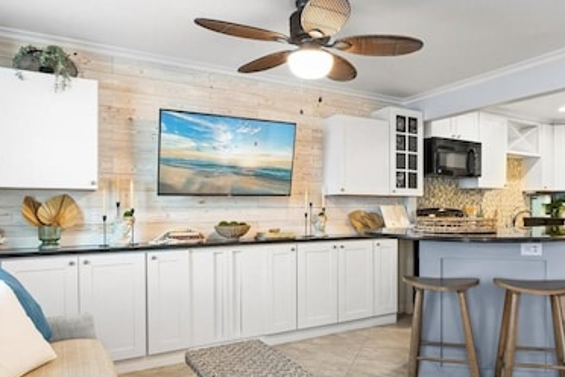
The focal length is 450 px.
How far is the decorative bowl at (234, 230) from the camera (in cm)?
382.6
